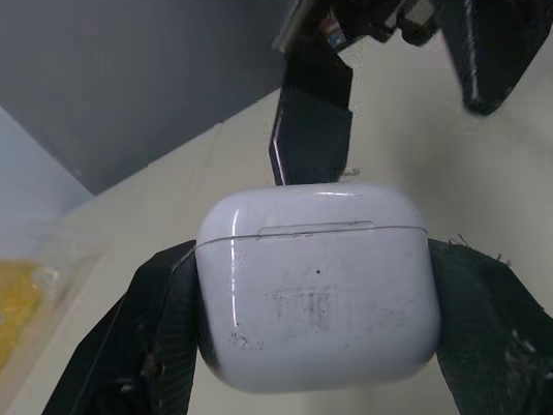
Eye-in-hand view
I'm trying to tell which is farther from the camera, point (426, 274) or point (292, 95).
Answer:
Point (292, 95)
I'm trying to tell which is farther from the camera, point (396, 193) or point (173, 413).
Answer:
Point (396, 193)
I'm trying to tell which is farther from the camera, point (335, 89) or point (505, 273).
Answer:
Point (335, 89)
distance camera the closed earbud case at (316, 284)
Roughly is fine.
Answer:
80 mm
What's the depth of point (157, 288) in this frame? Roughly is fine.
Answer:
73 mm
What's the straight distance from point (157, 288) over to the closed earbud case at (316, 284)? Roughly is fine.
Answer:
30 mm
